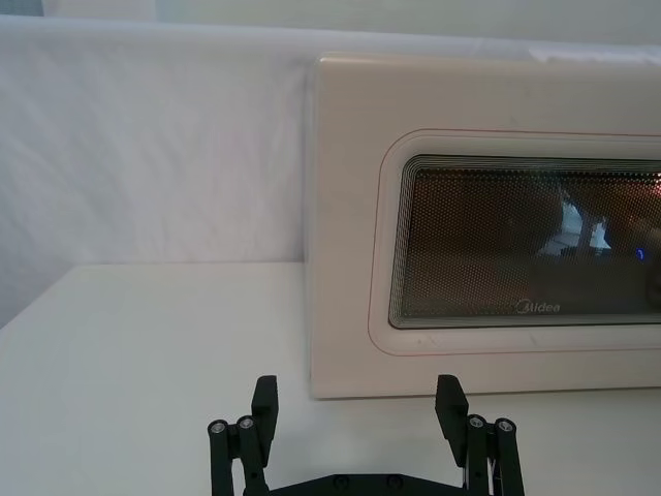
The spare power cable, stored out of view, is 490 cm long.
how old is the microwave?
Can't tell its age from the photo.
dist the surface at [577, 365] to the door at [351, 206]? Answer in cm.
It comes to 22.7 centimeters.
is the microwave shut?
yes, it's closed
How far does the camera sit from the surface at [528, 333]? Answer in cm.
It's about 30.7 centimeters away.
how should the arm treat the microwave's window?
don't knock or scrape it
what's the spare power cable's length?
490 cm
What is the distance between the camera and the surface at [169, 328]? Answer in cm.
I'd say 42.5 centimeters.
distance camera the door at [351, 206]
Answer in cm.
It's 25.2 centimeters away.
